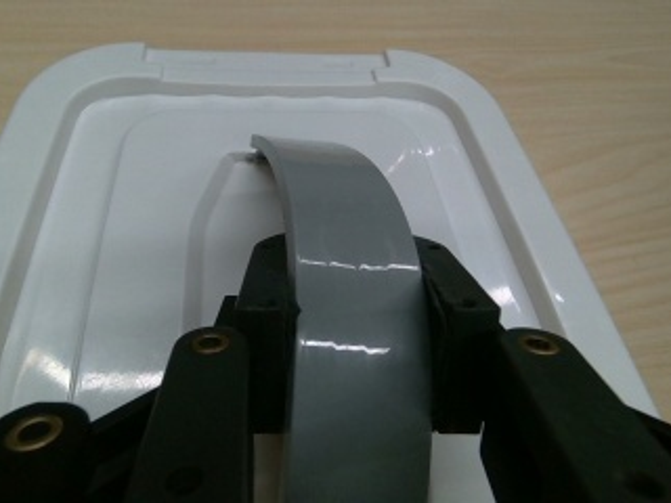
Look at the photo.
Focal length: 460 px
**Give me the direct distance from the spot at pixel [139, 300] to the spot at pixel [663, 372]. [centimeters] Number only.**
18

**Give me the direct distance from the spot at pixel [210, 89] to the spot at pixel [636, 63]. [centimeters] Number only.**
23

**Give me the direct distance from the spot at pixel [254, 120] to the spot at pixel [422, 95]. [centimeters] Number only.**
8

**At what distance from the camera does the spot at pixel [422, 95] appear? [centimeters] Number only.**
21

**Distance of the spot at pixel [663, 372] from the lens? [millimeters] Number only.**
165

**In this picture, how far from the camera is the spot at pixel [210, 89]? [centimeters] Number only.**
18

